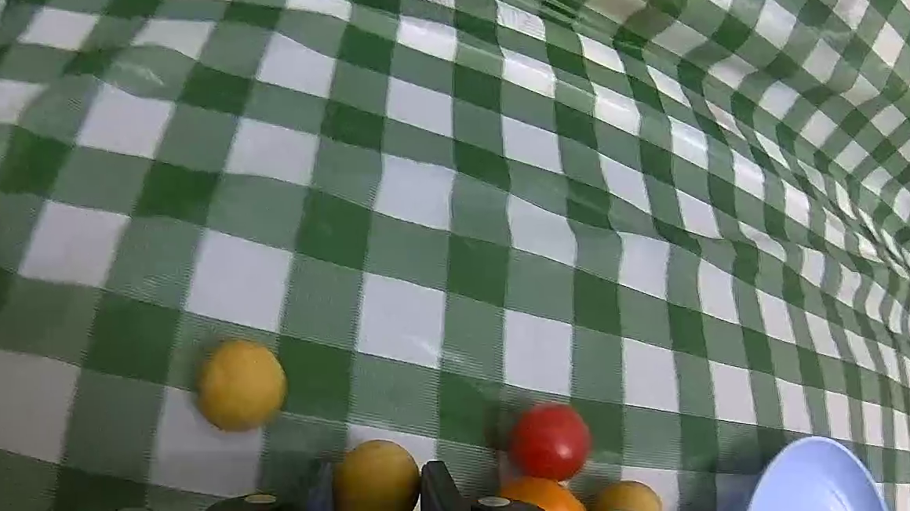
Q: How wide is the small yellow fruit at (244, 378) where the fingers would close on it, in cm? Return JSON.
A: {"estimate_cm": 2.6}
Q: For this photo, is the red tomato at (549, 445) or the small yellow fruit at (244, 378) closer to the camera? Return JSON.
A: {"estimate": "small yellow fruit"}
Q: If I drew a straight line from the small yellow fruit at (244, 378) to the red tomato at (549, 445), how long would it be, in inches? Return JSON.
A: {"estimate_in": 4.3}
